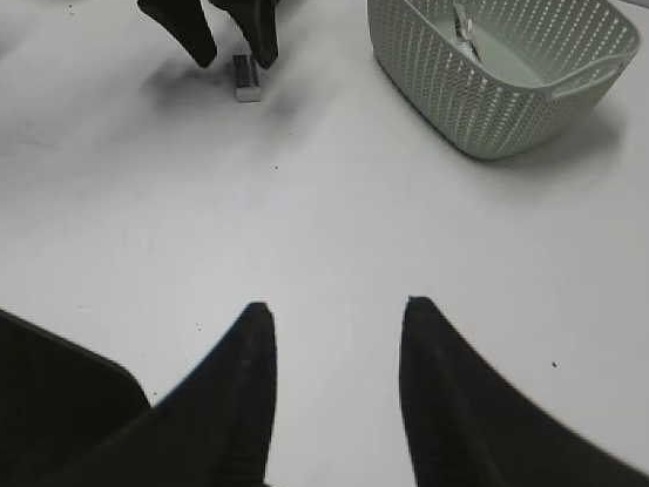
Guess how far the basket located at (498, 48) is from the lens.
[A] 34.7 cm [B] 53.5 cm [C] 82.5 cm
[B] 53.5 cm
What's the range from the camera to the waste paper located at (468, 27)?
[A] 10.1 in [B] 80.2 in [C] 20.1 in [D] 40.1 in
[C] 20.1 in
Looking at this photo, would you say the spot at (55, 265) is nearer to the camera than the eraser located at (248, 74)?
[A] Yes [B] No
[A] Yes
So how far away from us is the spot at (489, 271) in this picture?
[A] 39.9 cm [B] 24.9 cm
[A] 39.9 cm
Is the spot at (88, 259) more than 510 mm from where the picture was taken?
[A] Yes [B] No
[B] No
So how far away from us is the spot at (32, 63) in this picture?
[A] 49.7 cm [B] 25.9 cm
[A] 49.7 cm
